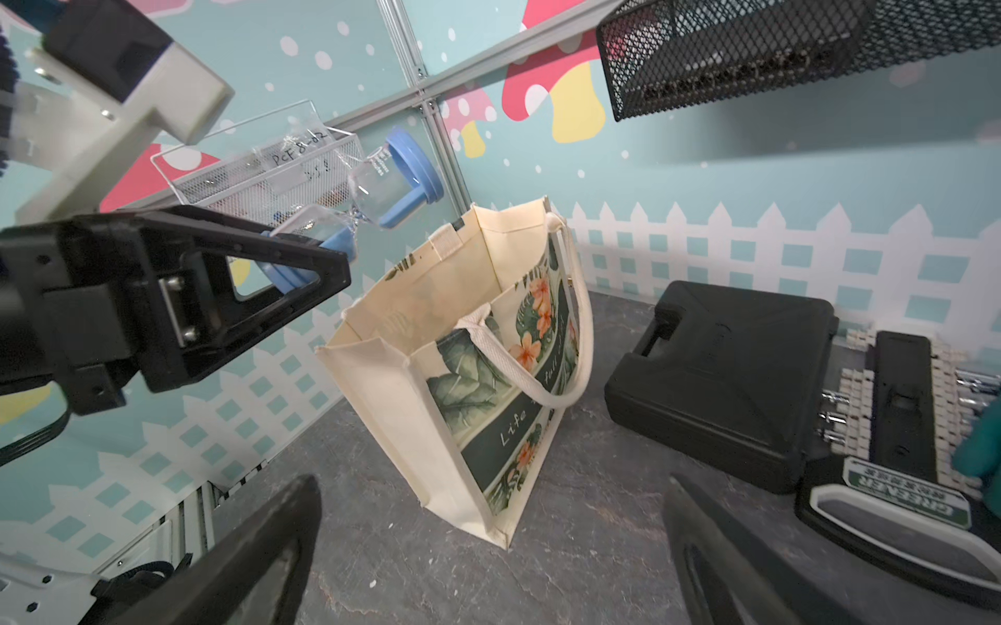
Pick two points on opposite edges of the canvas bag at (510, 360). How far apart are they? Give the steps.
Real size ≈ 27.8 cm
Edge pixels: (384, 451), (590, 304)
Apparent size = √((590 - 384)² + (451 - 304)²) = 253 px
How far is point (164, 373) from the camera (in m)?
0.141
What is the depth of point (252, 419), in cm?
67.3
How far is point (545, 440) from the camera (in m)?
0.463
